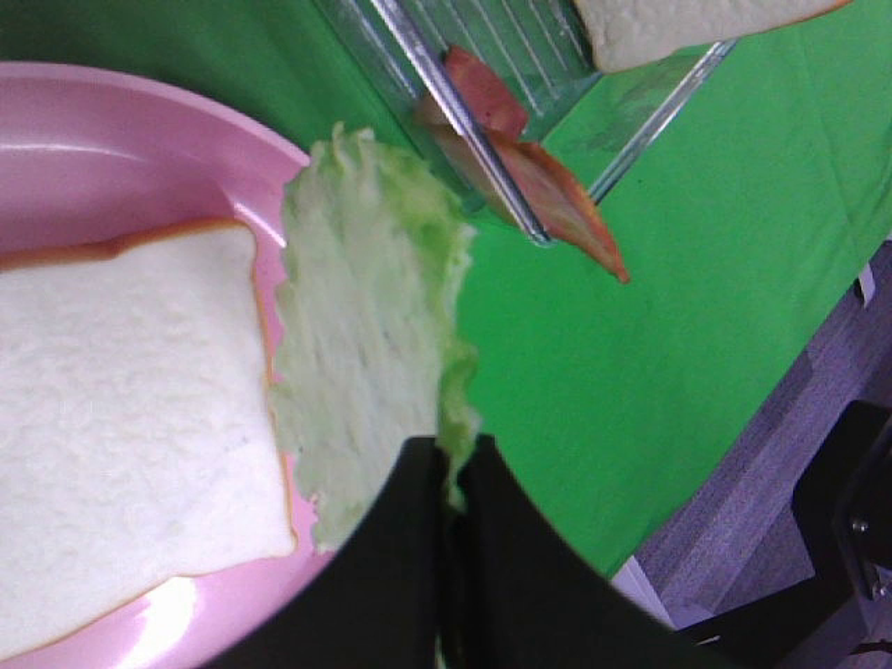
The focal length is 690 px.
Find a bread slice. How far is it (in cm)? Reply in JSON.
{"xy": [144, 470], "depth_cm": 18.8}
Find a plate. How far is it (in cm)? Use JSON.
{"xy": [109, 154], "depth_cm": 18.2}
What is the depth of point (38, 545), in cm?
17.6
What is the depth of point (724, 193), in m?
0.356
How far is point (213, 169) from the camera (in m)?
0.194
